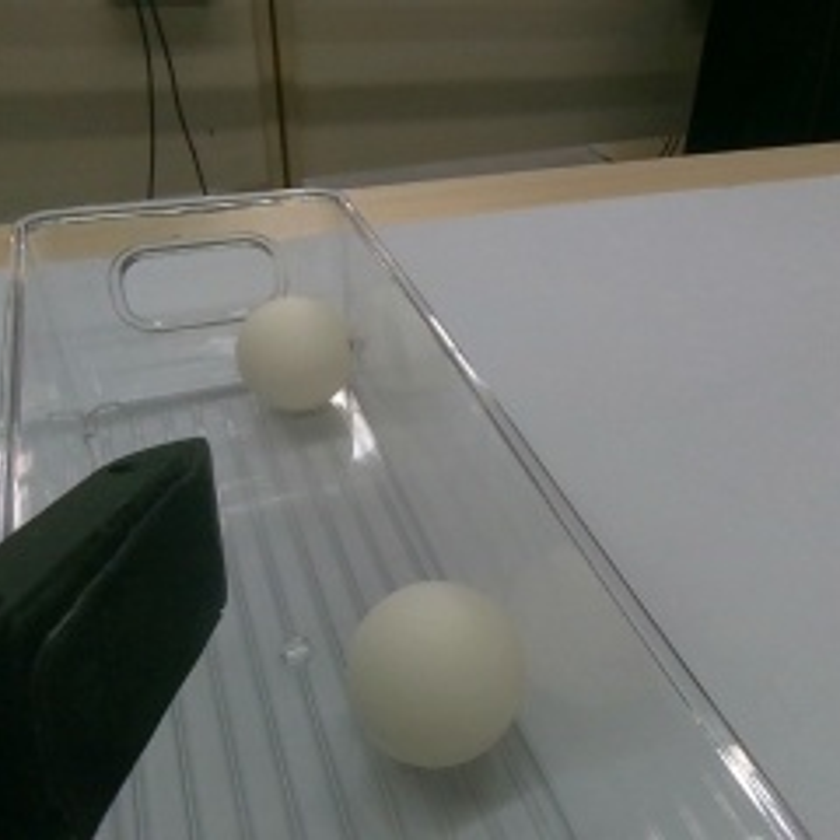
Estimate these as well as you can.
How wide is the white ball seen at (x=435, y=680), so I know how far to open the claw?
1.5 inches
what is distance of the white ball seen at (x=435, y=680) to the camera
6.2 inches
